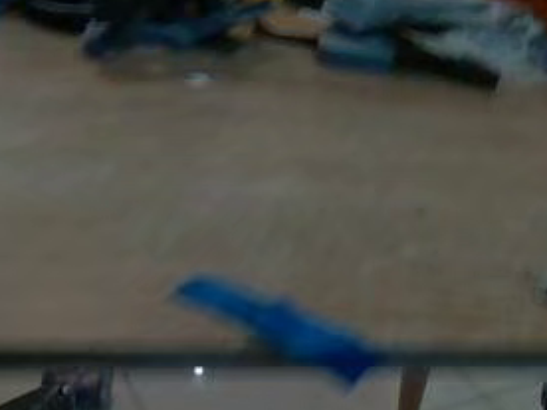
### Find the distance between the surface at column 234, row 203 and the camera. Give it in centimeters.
About 32 cm.

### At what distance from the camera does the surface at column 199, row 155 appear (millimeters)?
Somewhere near 357 mm.

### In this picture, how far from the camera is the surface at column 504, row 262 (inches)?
The camera is 12 in from the surface at column 504, row 262.

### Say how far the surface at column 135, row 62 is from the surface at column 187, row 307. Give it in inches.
My estimate is 9 in.

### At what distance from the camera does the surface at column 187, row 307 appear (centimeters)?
Close to 25 cm.

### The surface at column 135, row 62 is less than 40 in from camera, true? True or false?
true

